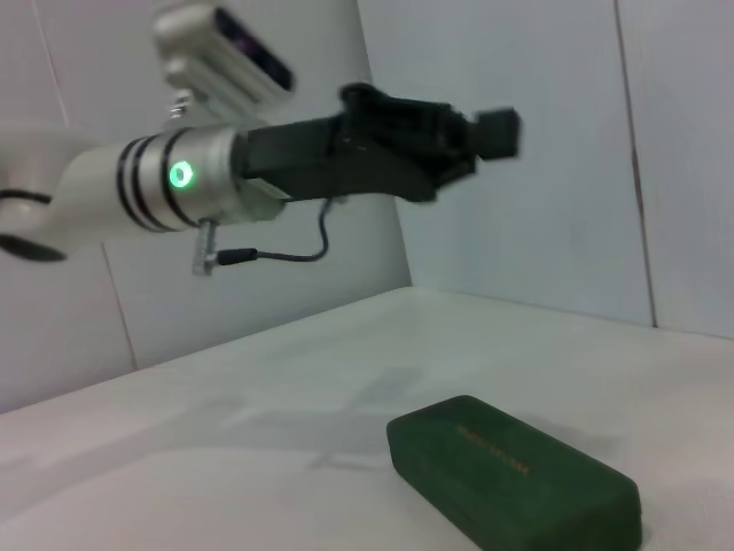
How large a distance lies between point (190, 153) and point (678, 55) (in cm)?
36.3

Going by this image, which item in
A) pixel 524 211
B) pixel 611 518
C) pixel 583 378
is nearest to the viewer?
pixel 611 518

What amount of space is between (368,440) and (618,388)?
0.18m

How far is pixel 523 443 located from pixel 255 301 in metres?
0.49

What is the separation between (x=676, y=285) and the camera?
1.872 ft

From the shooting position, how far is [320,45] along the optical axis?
2.739 ft

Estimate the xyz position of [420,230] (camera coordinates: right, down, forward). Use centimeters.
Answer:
(5.7, -5.9, 86.9)

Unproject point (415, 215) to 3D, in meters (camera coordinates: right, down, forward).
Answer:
(0.051, -0.078, 0.867)

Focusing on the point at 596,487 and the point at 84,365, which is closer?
the point at 596,487

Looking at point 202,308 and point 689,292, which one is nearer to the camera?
point 689,292

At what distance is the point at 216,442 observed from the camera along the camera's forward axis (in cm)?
52.5

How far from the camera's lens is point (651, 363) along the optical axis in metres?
0.54

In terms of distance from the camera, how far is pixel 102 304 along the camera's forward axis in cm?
70.8

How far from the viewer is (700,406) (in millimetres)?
457

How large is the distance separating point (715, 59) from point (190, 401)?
1.628ft

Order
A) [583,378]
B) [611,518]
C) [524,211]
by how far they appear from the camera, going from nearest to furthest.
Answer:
1. [611,518]
2. [583,378]
3. [524,211]

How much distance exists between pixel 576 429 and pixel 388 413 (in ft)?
0.46

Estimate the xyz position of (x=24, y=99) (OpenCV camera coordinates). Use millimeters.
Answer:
(-325, -165, 651)

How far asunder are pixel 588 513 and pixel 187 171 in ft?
0.81

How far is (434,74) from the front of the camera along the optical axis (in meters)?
0.76

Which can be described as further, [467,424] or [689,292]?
[689,292]

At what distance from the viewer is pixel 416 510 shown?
391mm

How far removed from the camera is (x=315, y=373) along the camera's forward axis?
0.64 m
